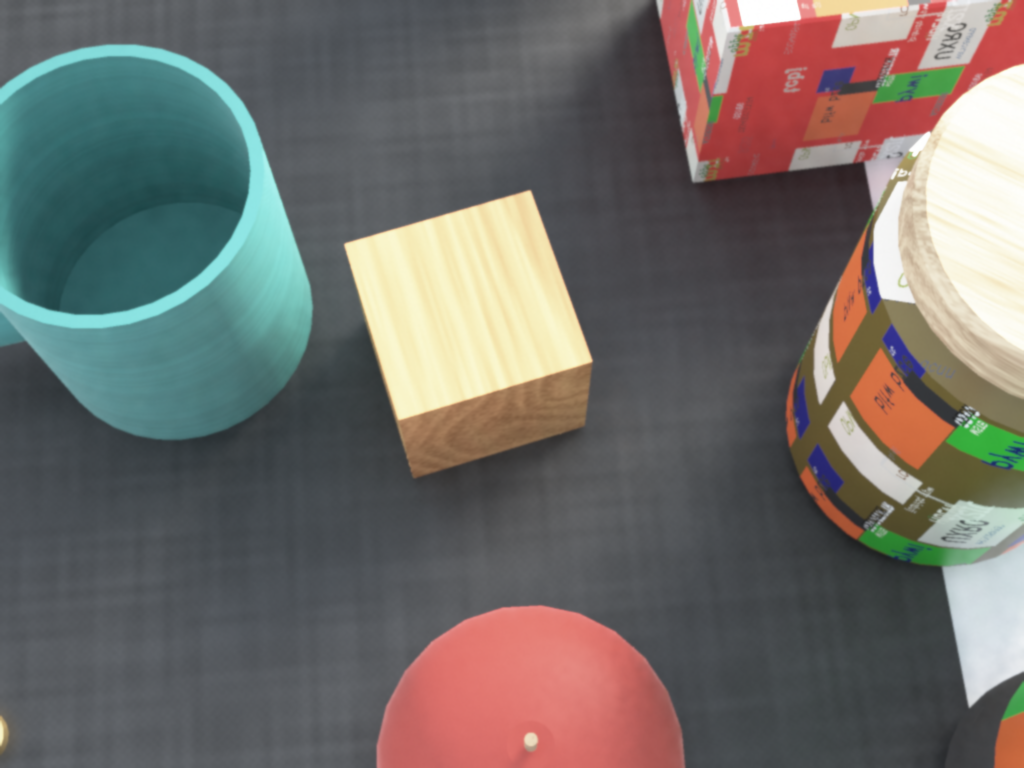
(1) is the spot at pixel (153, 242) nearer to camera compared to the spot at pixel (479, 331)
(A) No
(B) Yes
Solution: A
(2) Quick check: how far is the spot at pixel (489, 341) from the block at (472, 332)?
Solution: 0.2 inches.
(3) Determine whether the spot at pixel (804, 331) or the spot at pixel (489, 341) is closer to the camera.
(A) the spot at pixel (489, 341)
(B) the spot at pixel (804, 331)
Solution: A
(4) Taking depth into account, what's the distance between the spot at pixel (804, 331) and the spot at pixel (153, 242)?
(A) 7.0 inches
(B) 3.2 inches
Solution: A
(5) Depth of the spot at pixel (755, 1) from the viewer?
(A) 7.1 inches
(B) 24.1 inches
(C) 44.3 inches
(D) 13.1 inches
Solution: D
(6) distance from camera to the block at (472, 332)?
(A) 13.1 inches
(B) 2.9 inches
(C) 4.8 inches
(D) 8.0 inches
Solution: A
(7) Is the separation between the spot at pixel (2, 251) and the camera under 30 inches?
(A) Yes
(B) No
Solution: A
